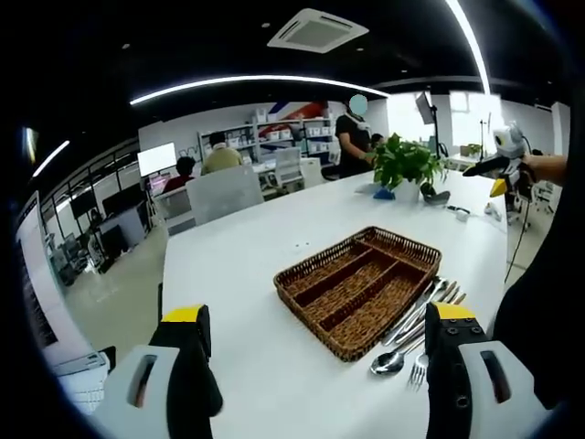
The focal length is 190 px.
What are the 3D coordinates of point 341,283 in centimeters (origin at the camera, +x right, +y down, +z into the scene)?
(7.5, 13.8, 43.3)

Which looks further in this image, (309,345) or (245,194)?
(245,194)

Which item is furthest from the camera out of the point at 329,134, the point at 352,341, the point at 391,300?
the point at 329,134

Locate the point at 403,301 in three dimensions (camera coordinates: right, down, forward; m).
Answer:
(0.171, 0.139, 0.300)

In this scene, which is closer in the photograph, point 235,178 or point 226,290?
point 226,290

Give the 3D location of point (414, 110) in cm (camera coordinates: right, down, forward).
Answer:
(293.7, -319.6, 410.2)

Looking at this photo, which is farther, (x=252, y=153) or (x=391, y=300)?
(x=252, y=153)

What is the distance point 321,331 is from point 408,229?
0.513 meters

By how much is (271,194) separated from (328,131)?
142.72 inches

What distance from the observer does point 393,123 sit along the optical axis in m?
4.824

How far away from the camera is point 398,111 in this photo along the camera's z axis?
4552 millimetres

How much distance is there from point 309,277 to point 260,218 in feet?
1.736

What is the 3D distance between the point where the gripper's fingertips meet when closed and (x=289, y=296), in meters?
0.253

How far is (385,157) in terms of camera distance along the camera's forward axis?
0.788 meters

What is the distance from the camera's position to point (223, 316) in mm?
368

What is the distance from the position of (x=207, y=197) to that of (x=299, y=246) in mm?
734

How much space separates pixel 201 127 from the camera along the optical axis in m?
3.692

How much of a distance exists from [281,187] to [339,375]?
2752 millimetres

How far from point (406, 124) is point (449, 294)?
5703mm

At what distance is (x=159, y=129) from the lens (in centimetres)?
312.3

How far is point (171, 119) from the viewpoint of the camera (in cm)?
316.4

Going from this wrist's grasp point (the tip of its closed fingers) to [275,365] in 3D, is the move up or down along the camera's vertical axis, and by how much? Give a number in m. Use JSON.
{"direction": "down", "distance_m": 0.186}

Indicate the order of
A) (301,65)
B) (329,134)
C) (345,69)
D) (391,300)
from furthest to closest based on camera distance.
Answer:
(329,134)
(345,69)
(301,65)
(391,300)

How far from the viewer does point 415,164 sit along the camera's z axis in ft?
2.330

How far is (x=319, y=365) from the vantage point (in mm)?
258

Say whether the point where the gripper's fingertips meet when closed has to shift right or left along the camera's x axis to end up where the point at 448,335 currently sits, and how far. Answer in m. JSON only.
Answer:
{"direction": "right", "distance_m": 0.067}

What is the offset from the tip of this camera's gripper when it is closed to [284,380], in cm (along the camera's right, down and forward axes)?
(-3.7, 19.7, 10.8)
